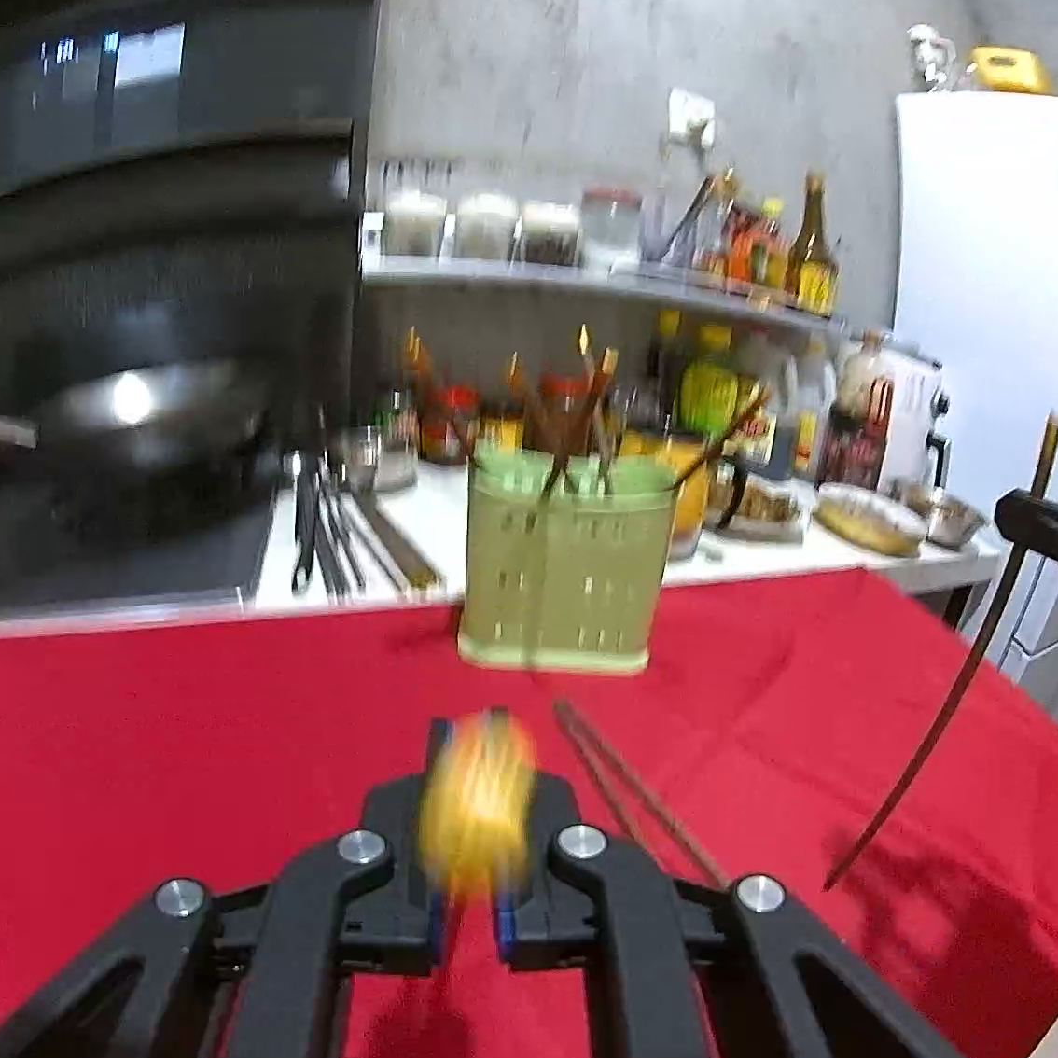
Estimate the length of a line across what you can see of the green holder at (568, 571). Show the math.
Real size ≈ 13.2 cm
Edge pixels: (467, 554), (663, 568)
Size in the image = √((663 - 467)² + (568 - 554)²) = 196 px
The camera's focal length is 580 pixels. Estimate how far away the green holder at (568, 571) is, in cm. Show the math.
Depth = focal length × real size / size in the image = 580 × 13.2 / 196 = 39.1 cm
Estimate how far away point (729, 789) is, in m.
0.301
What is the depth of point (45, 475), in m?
0.451
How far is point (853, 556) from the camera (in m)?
0.622
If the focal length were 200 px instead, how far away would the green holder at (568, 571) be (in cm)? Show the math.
Depth = focal length × real size / size in the image = 200 × 13.2 / 196 = 13.5 cm
